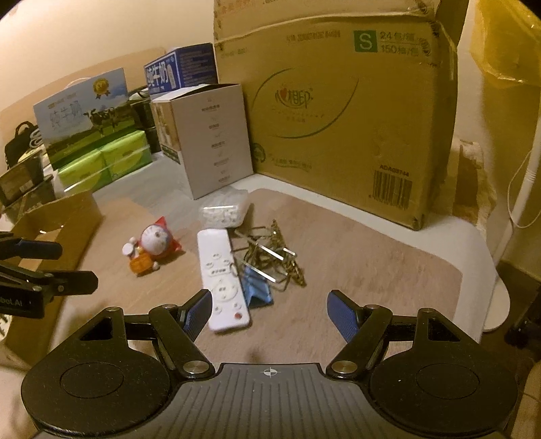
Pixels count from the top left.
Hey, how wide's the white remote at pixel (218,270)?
3.7 centimetres
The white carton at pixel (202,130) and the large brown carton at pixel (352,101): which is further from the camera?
the white carton
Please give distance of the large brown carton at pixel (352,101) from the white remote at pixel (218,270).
25.8 centimetres
